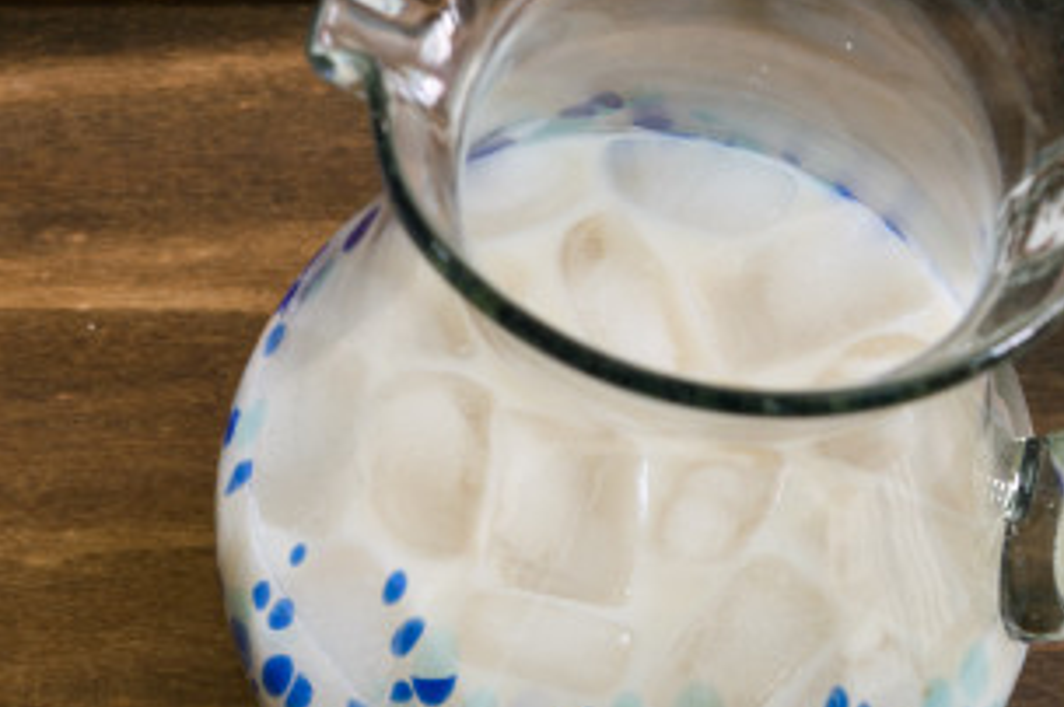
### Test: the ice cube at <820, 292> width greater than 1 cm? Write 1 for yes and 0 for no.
1

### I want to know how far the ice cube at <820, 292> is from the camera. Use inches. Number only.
23.8

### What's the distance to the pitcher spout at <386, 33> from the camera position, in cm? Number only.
56.7

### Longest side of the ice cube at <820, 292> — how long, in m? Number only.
0.038

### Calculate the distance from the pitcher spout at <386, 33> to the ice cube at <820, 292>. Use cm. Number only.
10.0

